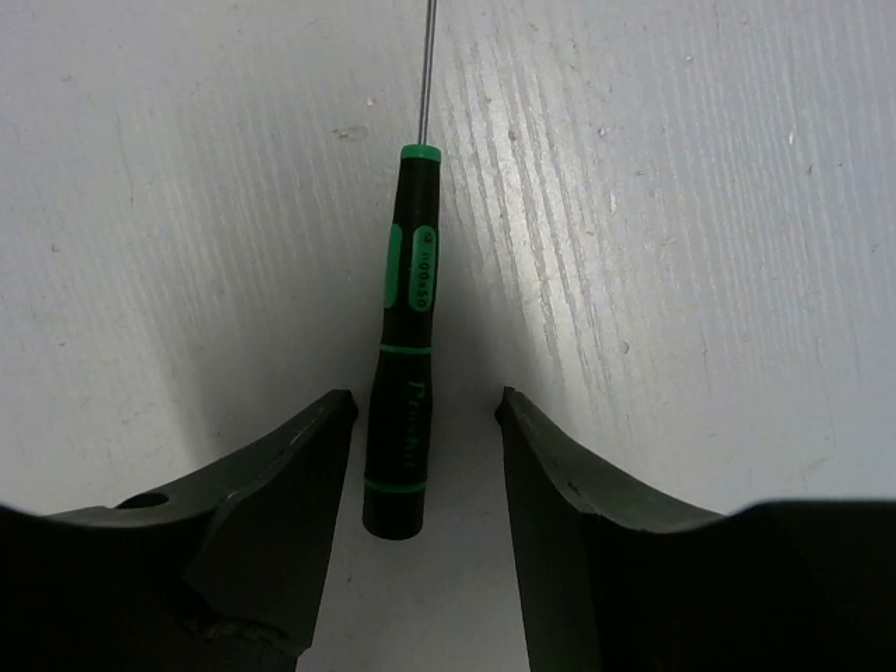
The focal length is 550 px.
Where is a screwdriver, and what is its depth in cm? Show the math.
Location: (402, 378)
Endpoints: (387, 268), (436, 271)
Size in the image = √((436 − 387)² + (271 − 268)²) = 49 px
True size ≈ 1.2 cm
Depth = focal length × true size / size in the image = 550 × 1.2 / 49 = 13.5 cm
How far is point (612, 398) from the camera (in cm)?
15.0
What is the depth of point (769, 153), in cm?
13.9
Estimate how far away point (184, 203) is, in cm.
14.2
